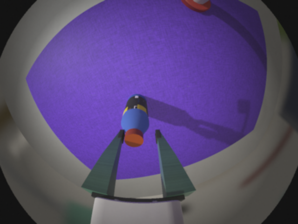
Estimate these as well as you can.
At what distance from the camera does the bottle at (x=135, y=120) appear? -> 6.3 inches
I'd like the distance from the camera to the surface at (x=106, y=146). -> 13.6 inches
I need to know if the surface at (x=70, y=66) is closer than 20 inches to the camera. -> yes
